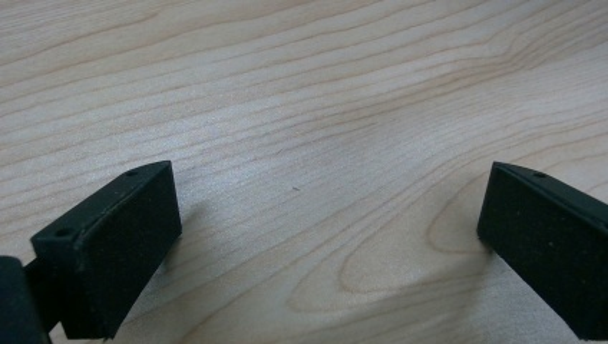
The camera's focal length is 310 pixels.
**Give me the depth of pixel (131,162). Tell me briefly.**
The camera is separated from pixel (131,162) by 10.5 cm.

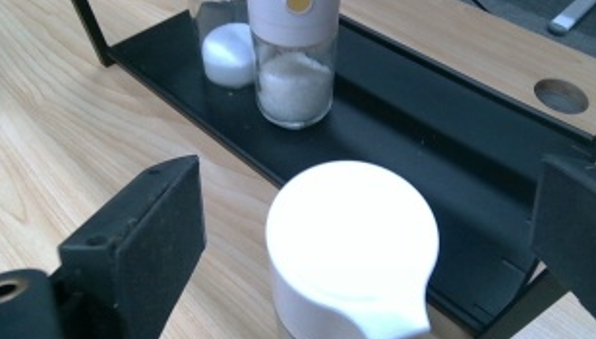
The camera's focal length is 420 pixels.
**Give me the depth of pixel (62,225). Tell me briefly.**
The camera is separated from pixel (62,225) by 29.8 cm.

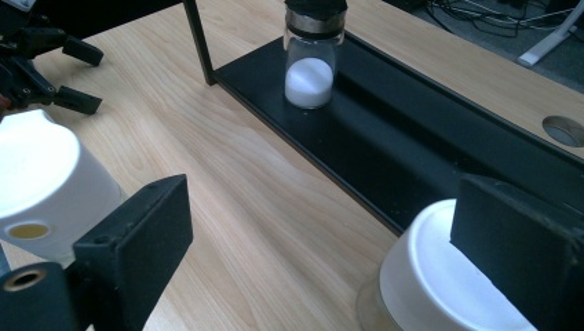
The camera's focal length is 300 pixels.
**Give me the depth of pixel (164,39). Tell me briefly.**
The camera is separated from pixel (164,39) by 43.8 cm.

